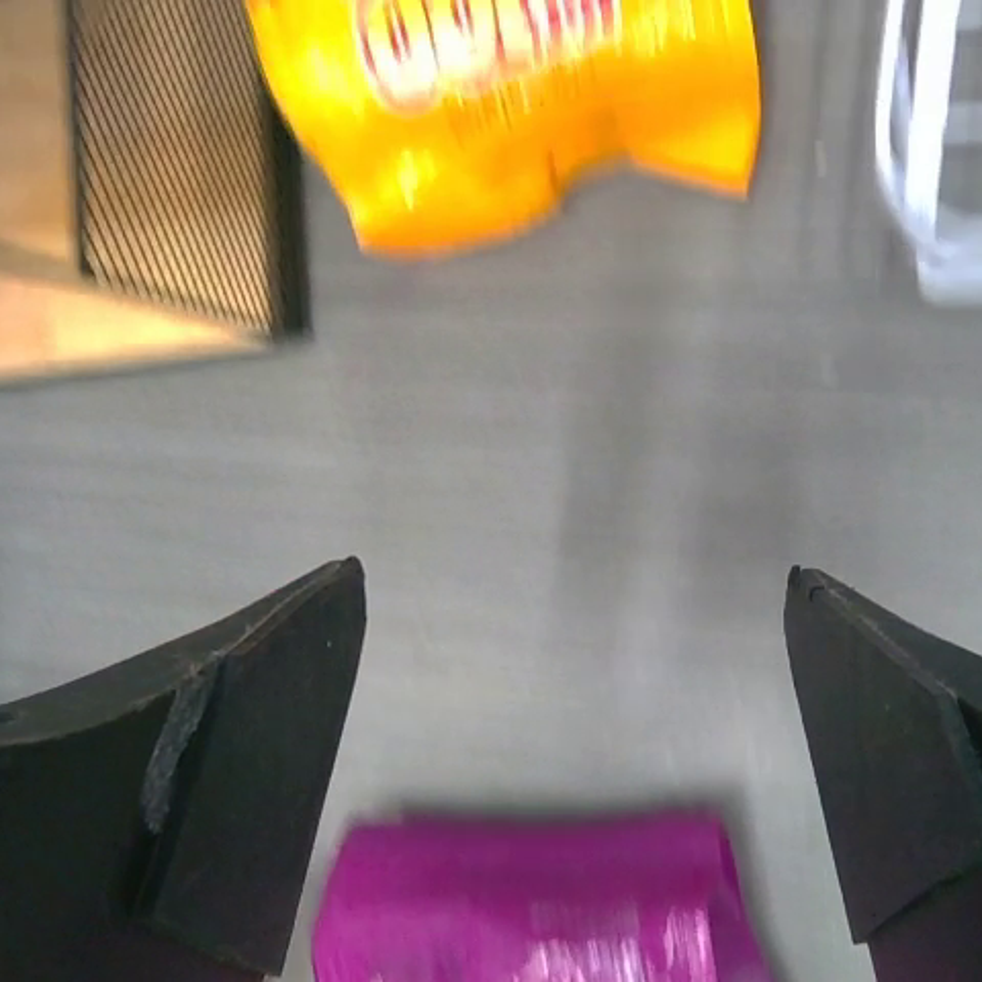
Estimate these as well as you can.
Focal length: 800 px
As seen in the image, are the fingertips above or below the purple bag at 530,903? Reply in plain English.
The fingertips appear above the purple bag at 530,903 in the image.
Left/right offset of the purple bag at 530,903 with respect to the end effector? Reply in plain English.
The lateral move that lines the hand up with the purple bag at 530,903 is 12 mm left.
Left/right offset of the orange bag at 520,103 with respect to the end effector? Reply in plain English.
The lateral move that lines the hand up with the orange bag at 520,103 is 15 mm left.
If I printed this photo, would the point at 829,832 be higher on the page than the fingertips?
No.
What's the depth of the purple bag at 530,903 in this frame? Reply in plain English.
The depth at the purple bag at 530,903 is 225 mm.
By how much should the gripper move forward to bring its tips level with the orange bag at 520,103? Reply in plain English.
In the pointing direction, the distance still to close between the jaws and the orange bag at 520,103 is 135 mm.
